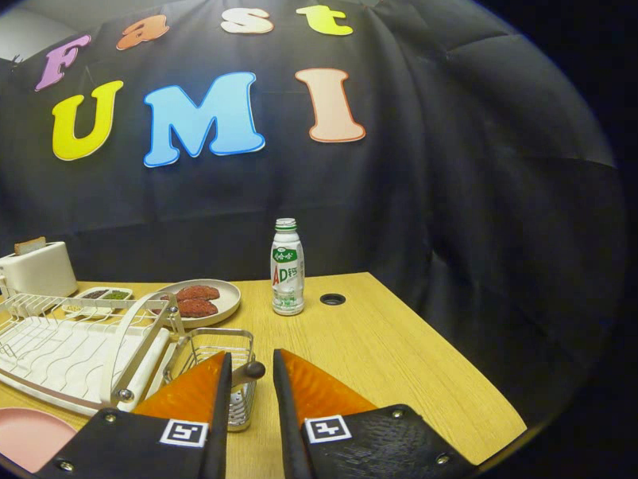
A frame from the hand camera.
does the camera sit more than 0.8 m from the white toaster near (36, 269)

No

Is the green-labelled bottle near (288, 266) at less than 0.3 m from the camera?

No

What's the camera depth reading for the wood-grain table near (386, 352)? [m] No need to be exact.

0.34 m

So how much further back is the point at (256, 165) than the point at (87, 365), then? [m] No need to be exact.

0.42 m

